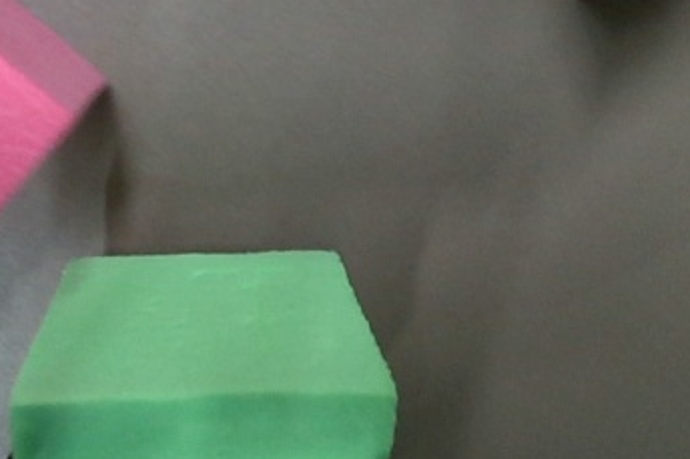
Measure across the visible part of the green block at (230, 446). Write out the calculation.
Physical size ~ 5.5 cm
Endpoints: (15, 446), (390, 446)
Size in the image = 390 - 15 = 375 px
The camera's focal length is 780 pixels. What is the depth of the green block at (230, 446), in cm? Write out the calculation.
Distance from the camera = focal length * physical size / size in the image = 780 * 5.5 / 375 = 11.4 cm
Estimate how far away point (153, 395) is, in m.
0.112
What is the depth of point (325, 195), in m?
0.191
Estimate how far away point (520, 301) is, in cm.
20.2
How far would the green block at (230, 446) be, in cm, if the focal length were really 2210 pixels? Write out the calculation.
Distance from the camera = focal length * physical size / size in the image = 2210 * 5.5 / 375 = 32.4 cm
